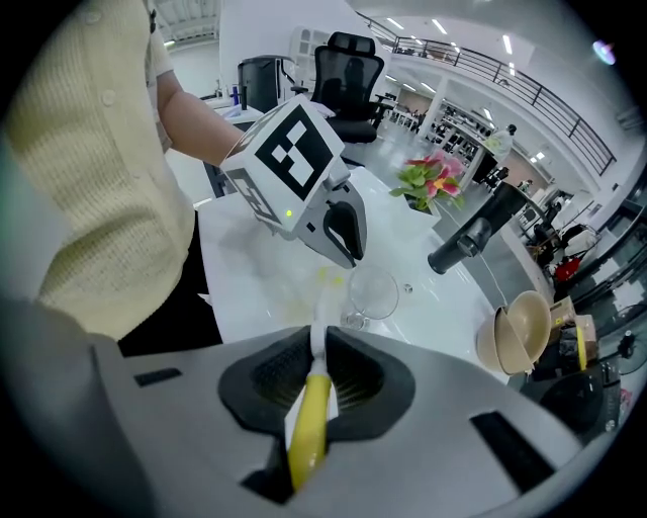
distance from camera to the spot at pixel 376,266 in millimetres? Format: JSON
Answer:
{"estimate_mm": 235}
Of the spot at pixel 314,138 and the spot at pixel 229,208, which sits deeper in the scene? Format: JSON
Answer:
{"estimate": "spot at pixel 229,208"}
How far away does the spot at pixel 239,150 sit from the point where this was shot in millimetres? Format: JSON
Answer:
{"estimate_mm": 83}
